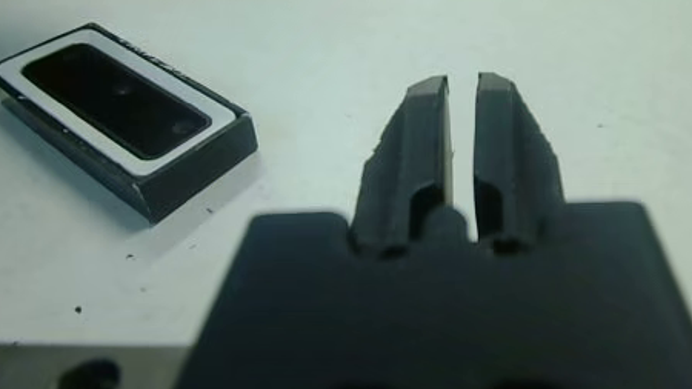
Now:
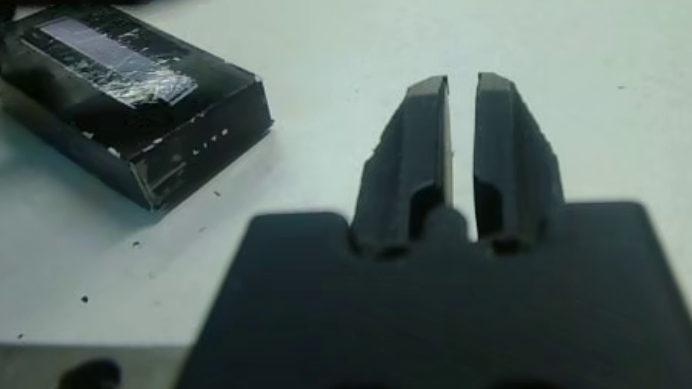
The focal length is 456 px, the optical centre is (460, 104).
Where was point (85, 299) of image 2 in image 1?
[79, 309]
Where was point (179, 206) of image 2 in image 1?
[171, 222]
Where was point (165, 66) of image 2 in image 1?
moved
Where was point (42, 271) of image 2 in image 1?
[38, 278]
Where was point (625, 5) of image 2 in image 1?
[610, 42]
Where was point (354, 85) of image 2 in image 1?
[347, 108]
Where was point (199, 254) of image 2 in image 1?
[190, 269]
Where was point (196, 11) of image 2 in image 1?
[197, 26]
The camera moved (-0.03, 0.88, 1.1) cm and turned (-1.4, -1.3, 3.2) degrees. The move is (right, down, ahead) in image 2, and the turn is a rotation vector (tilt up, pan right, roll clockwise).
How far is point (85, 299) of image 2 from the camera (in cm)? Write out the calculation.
Match in image 1: (79, 309)
Lens distortion: small
With the camera's turn undone = (79, 309) rotated by (1.4, 1.3, -3.2) degrees = (112, 312)
Disparity in x = 112 - 85 = 27 px
Pixels from centre = 112 - 460 = -348 px
Depth = (focal length × move right - pixels from centre × move ahead) / disparity = (456 × (-0.03) - (-348) × 1.1) / 27 = (-13.68 - (-382.8)) / 27 = 369.12 / 27 = 13.7 cm
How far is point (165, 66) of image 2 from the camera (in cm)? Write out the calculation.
Match in image 1: it moved, so can't triangulate
Estimated depth ≈ 17.5 cm
